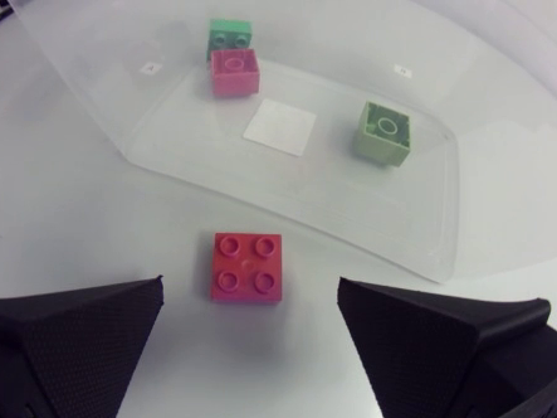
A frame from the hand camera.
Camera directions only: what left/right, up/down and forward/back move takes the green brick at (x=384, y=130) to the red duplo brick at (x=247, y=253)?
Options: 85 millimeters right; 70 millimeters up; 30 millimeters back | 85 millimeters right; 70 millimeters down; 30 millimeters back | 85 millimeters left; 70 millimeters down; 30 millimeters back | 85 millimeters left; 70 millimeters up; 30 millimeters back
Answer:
85 millimeters left; 70 millimeters down; 30 millimeters back
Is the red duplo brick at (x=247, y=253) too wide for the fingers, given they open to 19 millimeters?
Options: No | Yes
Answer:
Yes
